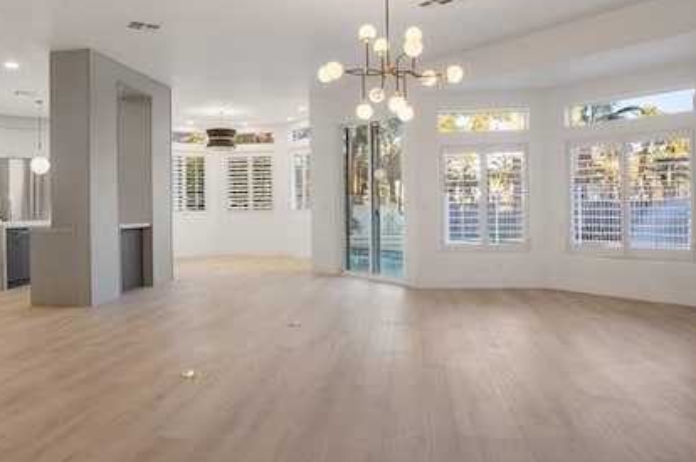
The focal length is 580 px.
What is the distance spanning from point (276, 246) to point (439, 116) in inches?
260

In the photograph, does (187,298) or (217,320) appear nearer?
(217,320)

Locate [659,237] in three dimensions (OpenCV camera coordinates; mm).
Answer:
(3748, 68, 7294)

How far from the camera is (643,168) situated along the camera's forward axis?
742 cm

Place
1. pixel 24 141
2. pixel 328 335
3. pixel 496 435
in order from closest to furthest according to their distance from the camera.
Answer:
pixel 496 435 < pixel 328 335 < pixel 24 141

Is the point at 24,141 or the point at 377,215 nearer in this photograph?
the point at 377,215

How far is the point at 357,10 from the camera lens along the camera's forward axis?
18.5 feet

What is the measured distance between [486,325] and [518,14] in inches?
124

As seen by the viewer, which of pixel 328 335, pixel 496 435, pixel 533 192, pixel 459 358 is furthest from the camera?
pixel 533 192

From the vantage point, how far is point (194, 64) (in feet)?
25.3

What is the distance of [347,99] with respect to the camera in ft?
31.5

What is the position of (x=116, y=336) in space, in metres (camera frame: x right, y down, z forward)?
(-2.11, 0.96, 5.25)

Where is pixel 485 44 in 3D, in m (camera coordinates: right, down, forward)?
(1.66, -2.29, 7.15)

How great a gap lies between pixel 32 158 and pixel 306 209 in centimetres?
591

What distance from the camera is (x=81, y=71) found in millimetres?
6770

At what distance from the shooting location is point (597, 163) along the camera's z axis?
7804 millimetres

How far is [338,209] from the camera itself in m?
9.87

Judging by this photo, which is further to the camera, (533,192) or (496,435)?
(533,192)

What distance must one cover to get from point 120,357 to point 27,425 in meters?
1.46

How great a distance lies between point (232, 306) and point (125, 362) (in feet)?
8.31

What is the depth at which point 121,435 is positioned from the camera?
295 cm

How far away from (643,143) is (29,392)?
711 cm

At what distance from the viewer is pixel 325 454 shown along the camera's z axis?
9.10 feet
